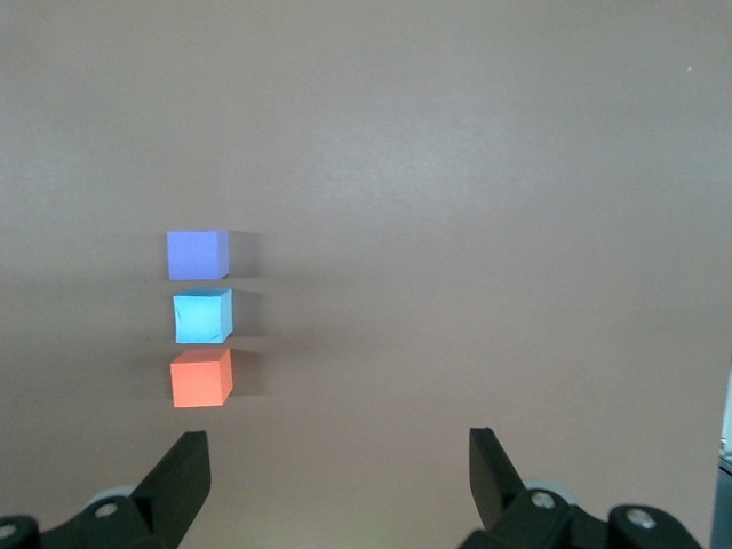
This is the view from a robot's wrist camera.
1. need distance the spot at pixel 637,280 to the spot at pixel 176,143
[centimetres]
68.2
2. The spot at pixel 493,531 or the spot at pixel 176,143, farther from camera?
spot at pixel 176,143
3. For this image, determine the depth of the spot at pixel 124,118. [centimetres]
57.2
